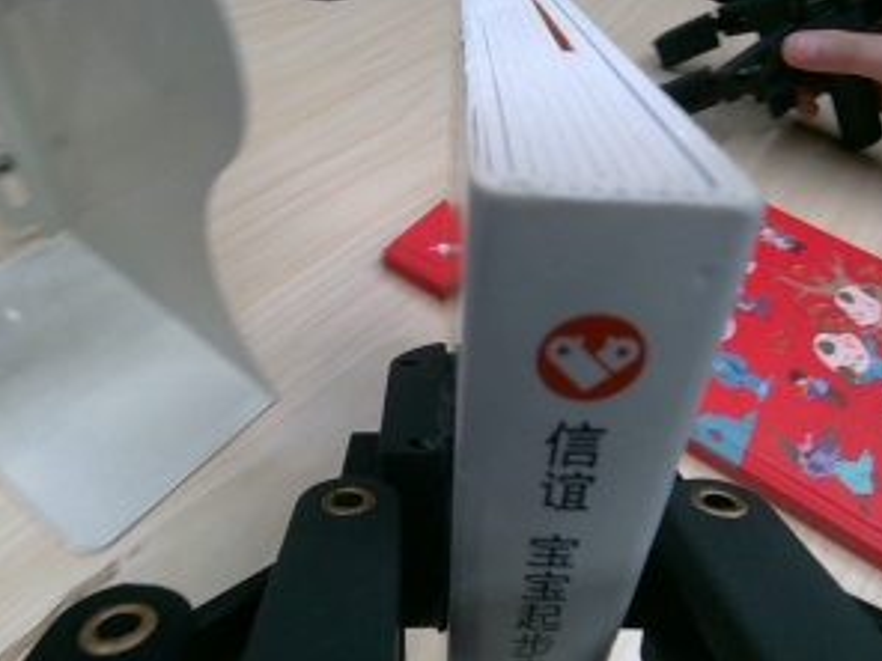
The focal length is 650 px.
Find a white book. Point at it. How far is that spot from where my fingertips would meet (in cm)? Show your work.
Where the fingertips would meet: pixel (492, 397), depth ≈ 11.4 cm
White book: pixel (612, 206), depth ≈ 4.2 cm
Forward = object depth - fingertip depth = 4.2 - 11.4 = -7.2 cm
Right of the fingertips ≈ 0.2 cm
Down from the fingertips ≈ -1.7 cm
Distance = √(forward² + right² + down²) = √((-7.2)² + 0.2² + (-1.7)²) = 7.4 cm
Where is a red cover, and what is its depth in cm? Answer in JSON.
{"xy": [826, 406], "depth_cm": 27.5}
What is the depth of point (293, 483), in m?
0.234
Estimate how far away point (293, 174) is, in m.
0.339
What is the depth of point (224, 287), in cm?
28.7
